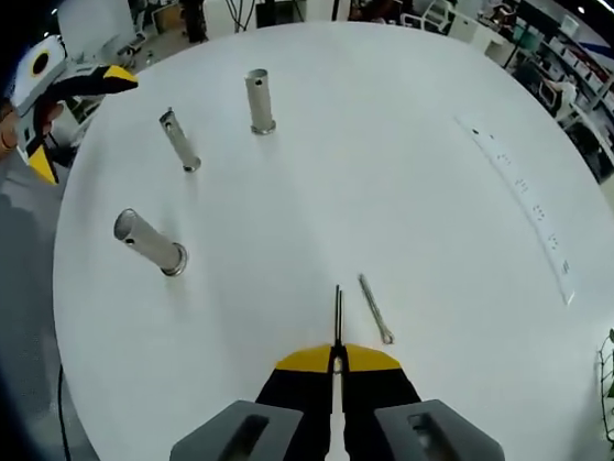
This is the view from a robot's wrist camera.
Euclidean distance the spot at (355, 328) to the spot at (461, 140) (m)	0.25
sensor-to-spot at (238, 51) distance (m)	0.32
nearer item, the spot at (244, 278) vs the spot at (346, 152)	spot at (244, 278)
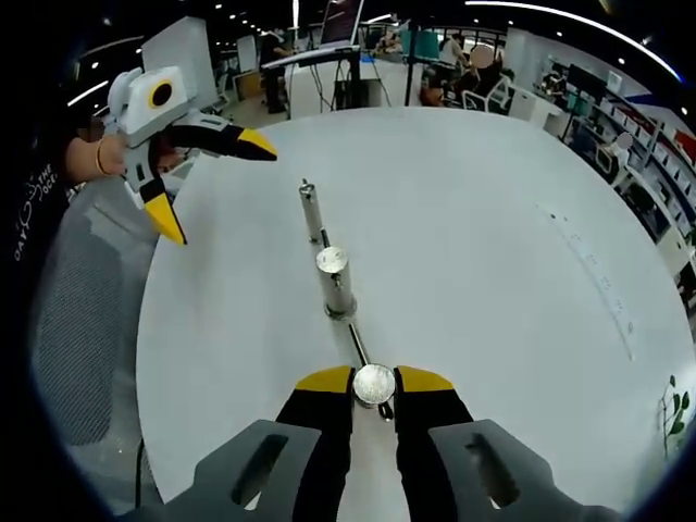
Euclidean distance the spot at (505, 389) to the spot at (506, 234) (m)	0.18
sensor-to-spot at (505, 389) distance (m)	0.14
